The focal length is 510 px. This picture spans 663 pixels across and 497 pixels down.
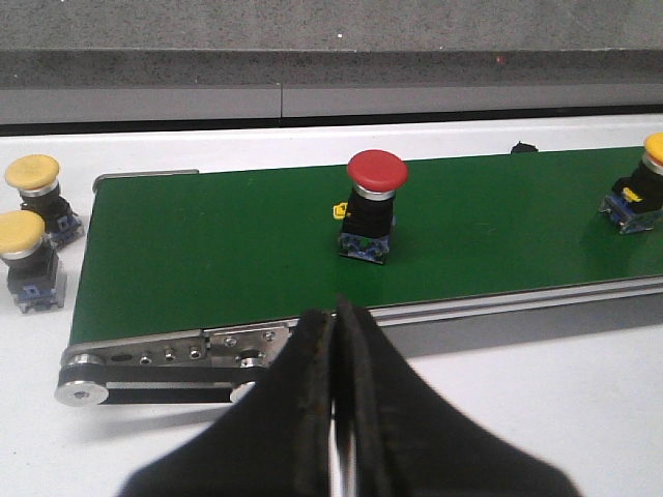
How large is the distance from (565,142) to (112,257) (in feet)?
1.680

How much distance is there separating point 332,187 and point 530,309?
17.4 centimetres

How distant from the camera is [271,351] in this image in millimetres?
330

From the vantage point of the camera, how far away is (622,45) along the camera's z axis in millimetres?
586

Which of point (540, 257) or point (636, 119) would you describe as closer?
point (540, 257)

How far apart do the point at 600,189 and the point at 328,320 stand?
1.300ft

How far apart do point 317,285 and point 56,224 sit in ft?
0.752

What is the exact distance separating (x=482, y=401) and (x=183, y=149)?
0.375 metres

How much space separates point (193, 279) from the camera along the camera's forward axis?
33.5 centimetres

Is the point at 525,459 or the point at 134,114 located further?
the point at 134,114

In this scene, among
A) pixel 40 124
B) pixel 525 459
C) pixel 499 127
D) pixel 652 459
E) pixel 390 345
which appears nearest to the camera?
pixel 525 459

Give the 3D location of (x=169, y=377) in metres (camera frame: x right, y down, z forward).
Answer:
(-0.095, 0.089, 0.299)

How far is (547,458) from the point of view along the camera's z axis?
33.7 centimetres

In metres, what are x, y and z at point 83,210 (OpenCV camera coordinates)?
(-0.225, -0.013, 0.462)

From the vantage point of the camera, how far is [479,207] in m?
0.407

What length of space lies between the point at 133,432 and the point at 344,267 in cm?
17.3

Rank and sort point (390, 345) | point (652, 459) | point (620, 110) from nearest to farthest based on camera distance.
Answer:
1. point (390, 345)
2. point (652, 459)
3. point (620, 110)

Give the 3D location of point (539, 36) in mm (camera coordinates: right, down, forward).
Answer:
(234, -214, 580)

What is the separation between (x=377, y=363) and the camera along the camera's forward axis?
87 millimetres

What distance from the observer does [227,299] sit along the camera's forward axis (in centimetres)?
32.5

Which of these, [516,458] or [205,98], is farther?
[205,98]

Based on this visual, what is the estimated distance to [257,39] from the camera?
0.521m

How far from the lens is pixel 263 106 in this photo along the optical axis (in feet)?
1.850
